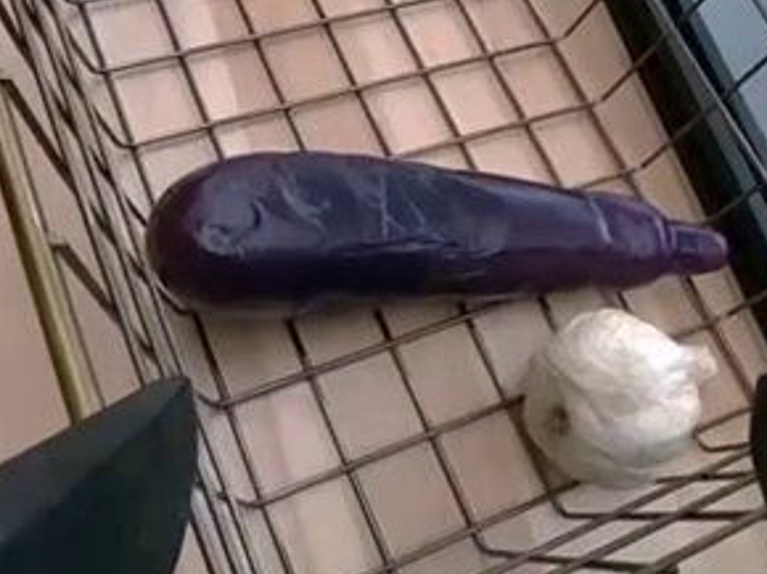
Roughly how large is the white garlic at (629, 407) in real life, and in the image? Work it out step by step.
Real size ≈ 4.2 cm
Edges: (533, 365), (688, 434)
Apparent size = sqrt((688 - 533)^2 + (434 - 365)^2) = 170 px
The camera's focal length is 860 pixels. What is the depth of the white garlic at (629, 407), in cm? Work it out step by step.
Depth = focal length * real size / apparent size = 860 * 4.2 / 170 = 21.2 cm
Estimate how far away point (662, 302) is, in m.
0.276
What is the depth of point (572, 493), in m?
0.245
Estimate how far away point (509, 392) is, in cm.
25.3
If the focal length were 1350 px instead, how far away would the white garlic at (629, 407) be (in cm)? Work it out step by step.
Depth = focal length * real size / apparent size = 1350 * 4.2 / 170 = 33.4 cm
